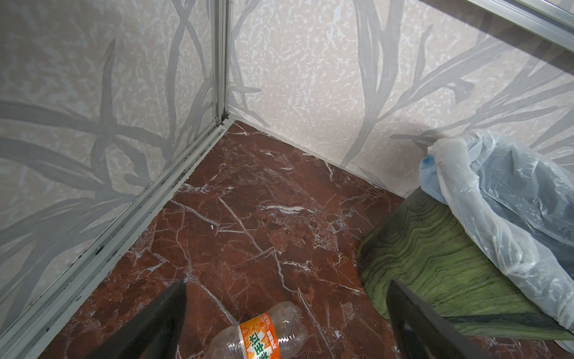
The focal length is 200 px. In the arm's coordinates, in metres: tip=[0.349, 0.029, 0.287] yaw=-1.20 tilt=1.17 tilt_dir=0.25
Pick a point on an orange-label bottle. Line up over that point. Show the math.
Orange-label bottle: at (258, 334)
Spot straight below the gripper: (237, 335)
Offset right in the image ≈ 0.026 m
Offset up in the image ≈ 0.001 m
Image right, in the arm's axes = (cos(yaw), sin(yaw)) = (cos(-1.20), sin(-1.20)) = (0.362, -0.932)
Image up, in the arm's axes = (-sin(yaw), cos(yaw)) = (0.932, 0.362)
Move = offset right * image right + offset up * image up = 0.026 * (0.362, -0.932) + 0.001 * (0.932, 0.362) = (0.010, -0.024) m
New position = tip + move = (0.349, 0.029) + (0.010, -0.024) = (0.359, 0.005) m
Length of the move = sqrt(0.010^2 + (-0.024)^2) = 0.026 m
Lined up before moving (within 0.02 m)? 0.026 >= 0.02, so no
